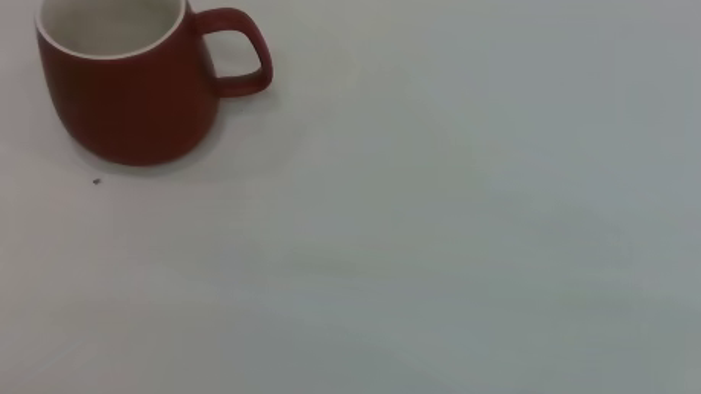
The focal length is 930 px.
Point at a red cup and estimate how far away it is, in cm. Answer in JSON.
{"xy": [133, 86], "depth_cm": 50.7}
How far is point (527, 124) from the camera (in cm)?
60.9
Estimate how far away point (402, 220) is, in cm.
56.3
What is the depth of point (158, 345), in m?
0.510
